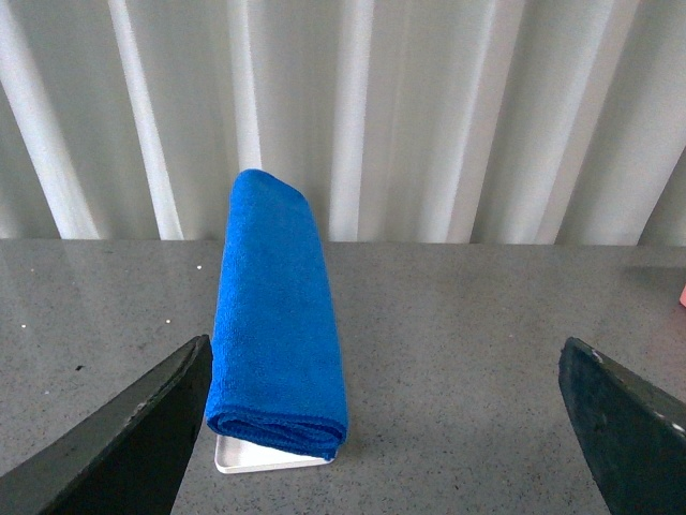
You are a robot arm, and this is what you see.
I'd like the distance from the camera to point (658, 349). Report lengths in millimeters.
about 530 millimeters
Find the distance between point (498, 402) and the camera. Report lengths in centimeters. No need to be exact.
about 45 centimeters
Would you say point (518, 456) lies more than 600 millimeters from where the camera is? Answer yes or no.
no
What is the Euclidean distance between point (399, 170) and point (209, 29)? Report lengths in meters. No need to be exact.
about 0.34 meters
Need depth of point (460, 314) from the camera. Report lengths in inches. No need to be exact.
about 23 inches
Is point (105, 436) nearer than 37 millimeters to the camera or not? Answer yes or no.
no
